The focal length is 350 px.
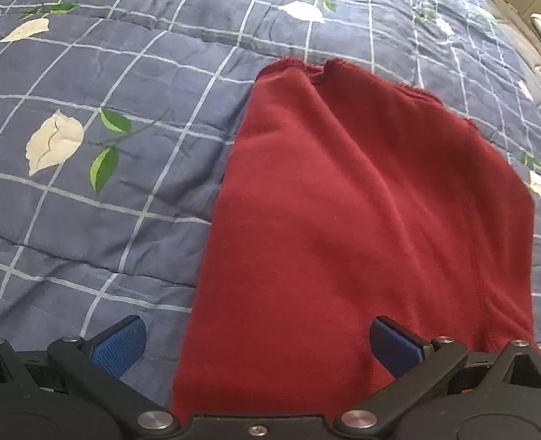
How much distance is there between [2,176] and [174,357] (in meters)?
0.168

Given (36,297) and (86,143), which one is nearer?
(36,297)

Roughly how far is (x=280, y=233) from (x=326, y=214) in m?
0.028

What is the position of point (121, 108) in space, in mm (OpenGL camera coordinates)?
(-107, 82, -227)

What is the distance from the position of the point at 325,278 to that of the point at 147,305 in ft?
0.340

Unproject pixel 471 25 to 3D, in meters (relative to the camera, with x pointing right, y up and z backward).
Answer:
(0.356, 0.345, -0.468)

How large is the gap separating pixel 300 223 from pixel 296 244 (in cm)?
1.3

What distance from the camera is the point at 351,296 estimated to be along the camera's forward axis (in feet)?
0.536

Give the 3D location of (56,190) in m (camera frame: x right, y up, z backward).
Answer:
(-0.137, 0.020, -0.193)

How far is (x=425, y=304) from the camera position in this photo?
0.580ft

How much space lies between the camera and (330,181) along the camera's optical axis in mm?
196

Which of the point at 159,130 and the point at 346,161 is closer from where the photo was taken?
the point at 346,161

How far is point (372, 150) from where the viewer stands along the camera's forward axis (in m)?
0.226

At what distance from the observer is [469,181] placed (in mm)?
218

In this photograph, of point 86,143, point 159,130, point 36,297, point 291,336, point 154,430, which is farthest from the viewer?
point 159,130

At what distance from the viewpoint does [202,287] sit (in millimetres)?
158

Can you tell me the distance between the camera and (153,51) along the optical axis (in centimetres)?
26.0

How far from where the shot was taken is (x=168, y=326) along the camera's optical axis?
188 mm

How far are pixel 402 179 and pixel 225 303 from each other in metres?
0.143

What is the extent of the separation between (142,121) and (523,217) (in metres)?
0.297

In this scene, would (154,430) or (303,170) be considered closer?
(154,430)

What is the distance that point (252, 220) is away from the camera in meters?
0.175

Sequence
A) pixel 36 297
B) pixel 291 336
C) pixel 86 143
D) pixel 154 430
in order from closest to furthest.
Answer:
1. pixel 154 430
2. pixel 291 336
3. pixel 36 297
4. pixel 86 143
